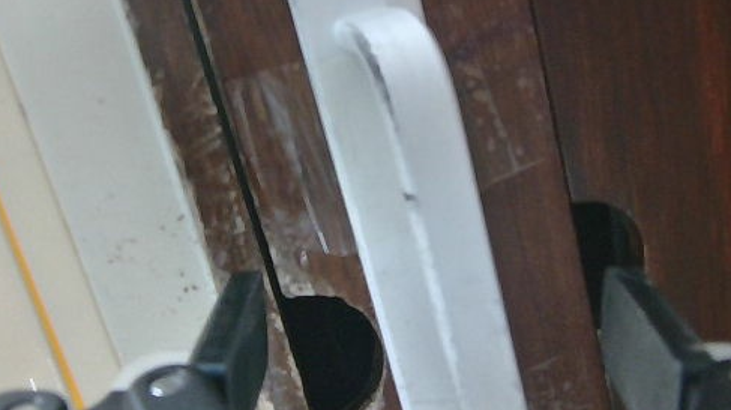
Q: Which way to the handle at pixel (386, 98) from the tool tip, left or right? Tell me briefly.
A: Left, that's it.
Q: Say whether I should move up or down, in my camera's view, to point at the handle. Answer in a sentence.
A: Camera frame says up.
